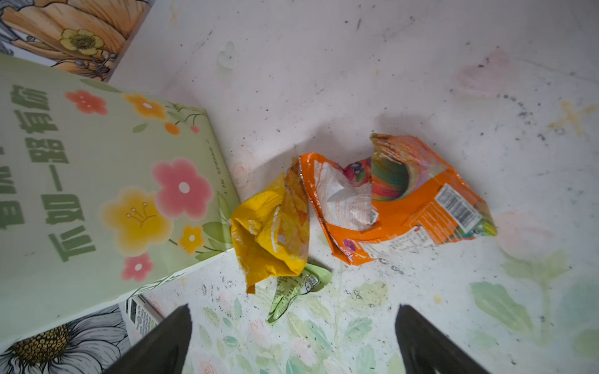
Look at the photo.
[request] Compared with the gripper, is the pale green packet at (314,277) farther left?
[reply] No.
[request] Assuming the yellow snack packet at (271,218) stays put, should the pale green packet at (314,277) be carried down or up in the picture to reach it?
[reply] Up.
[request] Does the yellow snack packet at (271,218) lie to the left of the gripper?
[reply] Yes.
